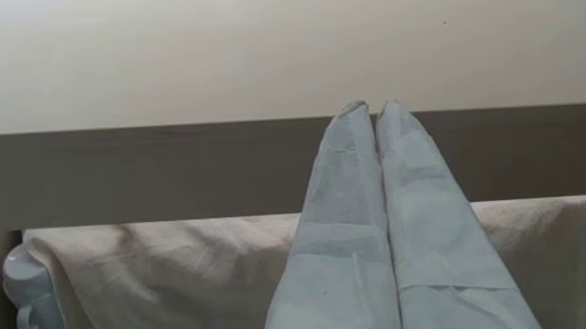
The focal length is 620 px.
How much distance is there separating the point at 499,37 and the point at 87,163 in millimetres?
285

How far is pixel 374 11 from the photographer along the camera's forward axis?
44.6cm

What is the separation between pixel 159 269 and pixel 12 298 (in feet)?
0.537

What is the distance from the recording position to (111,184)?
409 mm

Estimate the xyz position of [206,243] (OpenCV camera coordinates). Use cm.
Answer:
(-9.6, 8.9, 70.4)

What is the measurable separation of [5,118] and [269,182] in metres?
0.167

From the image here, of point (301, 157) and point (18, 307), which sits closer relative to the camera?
point (301, 157)

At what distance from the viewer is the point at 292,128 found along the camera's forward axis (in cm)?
37.8

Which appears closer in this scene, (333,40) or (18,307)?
(333,40)

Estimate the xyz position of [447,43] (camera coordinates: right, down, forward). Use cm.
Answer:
(10.6, -8.3, 41.7)

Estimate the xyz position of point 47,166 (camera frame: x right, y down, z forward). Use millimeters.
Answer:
(-153, 1, 395)

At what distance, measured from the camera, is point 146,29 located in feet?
1.456

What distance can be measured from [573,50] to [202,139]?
0.826 feet

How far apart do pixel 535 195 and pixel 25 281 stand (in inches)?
21.37

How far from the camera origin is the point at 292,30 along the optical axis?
17.09 inches

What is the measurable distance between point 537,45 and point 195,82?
0.755 feet

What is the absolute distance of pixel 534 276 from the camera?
68.6cm

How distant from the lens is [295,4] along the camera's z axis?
456mm

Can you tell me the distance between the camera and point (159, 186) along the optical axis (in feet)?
1.354

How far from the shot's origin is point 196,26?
443 mm
